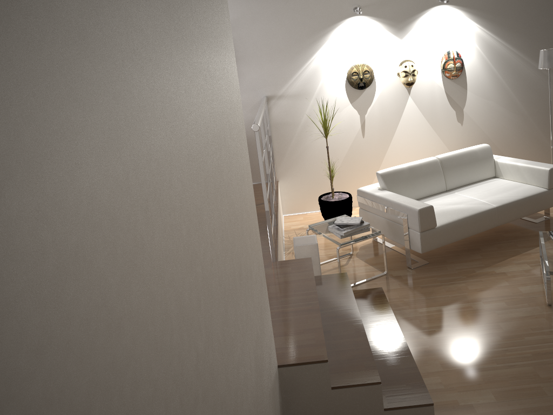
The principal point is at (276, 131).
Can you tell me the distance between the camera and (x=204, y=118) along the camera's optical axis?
1130 mm

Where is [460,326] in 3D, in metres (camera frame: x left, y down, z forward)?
(-1.25, 1.32, 3.21)

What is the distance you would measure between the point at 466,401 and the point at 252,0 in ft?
14.3

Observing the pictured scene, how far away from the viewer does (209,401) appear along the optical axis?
827 mm

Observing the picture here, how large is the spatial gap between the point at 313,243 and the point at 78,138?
3.41m

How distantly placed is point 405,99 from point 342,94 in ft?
2.48

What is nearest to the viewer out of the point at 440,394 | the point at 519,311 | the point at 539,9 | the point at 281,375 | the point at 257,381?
the point at 257,381

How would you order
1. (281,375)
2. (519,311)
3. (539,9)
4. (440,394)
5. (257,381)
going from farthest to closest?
(539,9)
(519,311)
(440,394)
(281,375)
(257,381)

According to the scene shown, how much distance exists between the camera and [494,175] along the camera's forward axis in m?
5.05

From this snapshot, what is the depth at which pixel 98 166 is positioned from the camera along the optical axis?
475 mm

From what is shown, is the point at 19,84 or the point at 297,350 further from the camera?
the point at 297,350

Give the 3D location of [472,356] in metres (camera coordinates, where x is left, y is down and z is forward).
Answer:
(-1.20, 1.38, 2.90)

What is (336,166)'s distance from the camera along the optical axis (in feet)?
18.9

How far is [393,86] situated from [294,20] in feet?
4.62

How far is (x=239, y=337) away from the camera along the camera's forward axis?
1.24 m

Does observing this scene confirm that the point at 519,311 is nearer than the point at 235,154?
No

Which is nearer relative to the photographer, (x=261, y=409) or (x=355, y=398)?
(x=261, y=409)

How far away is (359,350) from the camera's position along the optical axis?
8.57ft

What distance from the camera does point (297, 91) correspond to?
562 cm

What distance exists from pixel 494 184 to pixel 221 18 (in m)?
4.02

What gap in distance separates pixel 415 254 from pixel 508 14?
3.06 m

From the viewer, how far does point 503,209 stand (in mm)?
4279

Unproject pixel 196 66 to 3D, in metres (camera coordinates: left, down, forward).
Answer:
(0.19, -0.15, 1.11)
